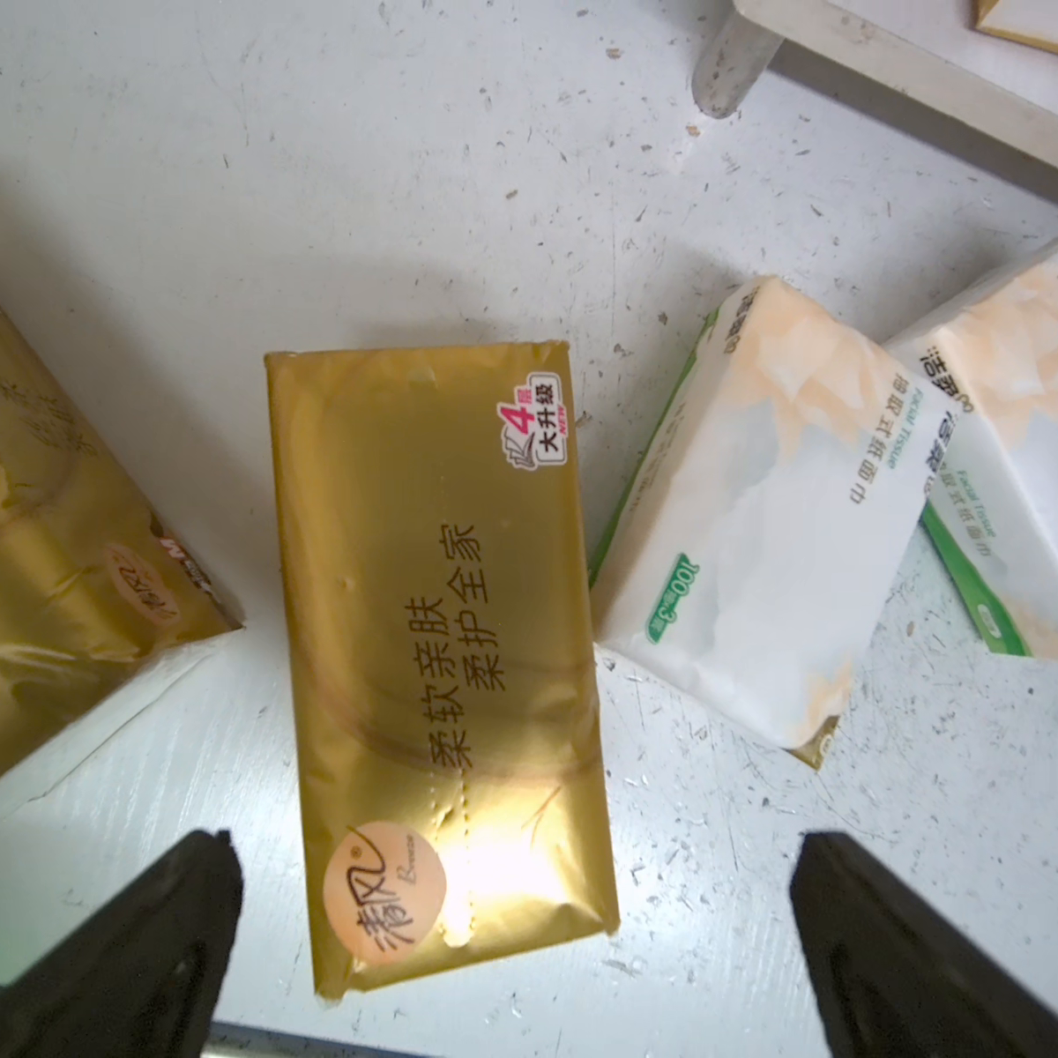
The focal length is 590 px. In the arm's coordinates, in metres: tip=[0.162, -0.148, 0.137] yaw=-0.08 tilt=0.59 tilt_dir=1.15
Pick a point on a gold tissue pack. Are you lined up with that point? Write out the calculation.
Gold tissue pack: pixel (459, 865)
Spot straight below the gripper: (470, 758)
Error right in the image ≈ -0.002 m
Error up in the image ≈ -0.025 m
Image right, in the arm's axes = (cos(yaw), sin(yaw)) = (cos(-0.08), sin(-0.08)) = (0.997, -0.080)
Image up, in the arm's axes = (-sin(yaw), cos(yaw)) = (0.080, 0.997)
Move = error right × image right + error up × image up = -0.002 × (0.997, -0.080) + (-0.025) × (0.080, 0.997) = (-0.004, -0.025) m
Target = tip + move = (0.162, -0.148) + (-0.004, -0.025) = (0.158, -0.173) m
Distance to move = √((-0.004)² + (-0.025)²) = 0.025 m
Lined up (within 0.02 m)? 0.025 ≥ 0.02, so no
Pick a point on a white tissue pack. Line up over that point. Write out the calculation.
White tissue pack: pixel (753, 545)
Spot straight below the gripper: (470, 758)
Error right in the image ≈ 0.093 m
Error up in the image ≈ 0.053 m
Image right, in the arm's axes = (cos(yaw), sin(yaw)) = (cos(-0.08), sin(-0.08)) = (0.997, -0.080)
Image up, in the arm's axes = (-sin(yaw), cos(yaw)) = (0.080, 0.997)
Move = error right × image right + error up × image up = 0.093 × (0.997, -0.080) + 0.053 × (0.080, 0.997) = (0.097, 0.045) m
Target = tip + move = (0.162, -0.148) + (0.097, 0.045) = (0.259, -0.103) m
Distance to move = √(0.097² + 0.045²) = 0.107 m
Lined up to begin with (within 0.02 m)? 0.107 ≥ 0.02, so no
